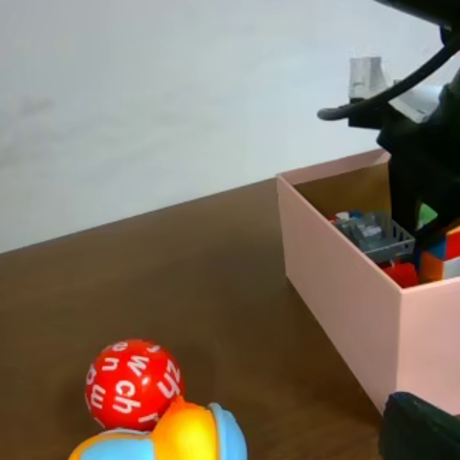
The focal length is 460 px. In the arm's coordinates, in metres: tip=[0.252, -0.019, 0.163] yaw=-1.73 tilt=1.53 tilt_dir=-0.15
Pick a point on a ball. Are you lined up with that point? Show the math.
Ball: pixel (134, 384)
Going straight down, the gripper lands: below the image
Offset right in the image ≈ -0.047 m
Offset up in the image ≈ 0.146 m
Image right, in the arm's axes = (cos(yaw), sin(yaw)) = (cos(-1.73), sin(-1.73)) = (-0.159, -0.987)
Image up, in the arm's axes = (-sin(yaw), cos(yaw)) = (0.987, -0.159)
Move = offset right · image right + offset up · image up = -0.047 · (-0.159, -0.987) + 0.146 · (0.987, -0.159) = (0.152, 0.023) m
Goal = tip + move = (0.252, -0.019) + (0.152, 0.023) = (0.404, 0.004) m
Distance to move = √(0.152² + 0.023²) = 0.154 m
Lined up (within 0.02 m)? 0.154 ≥ 0.02, so no
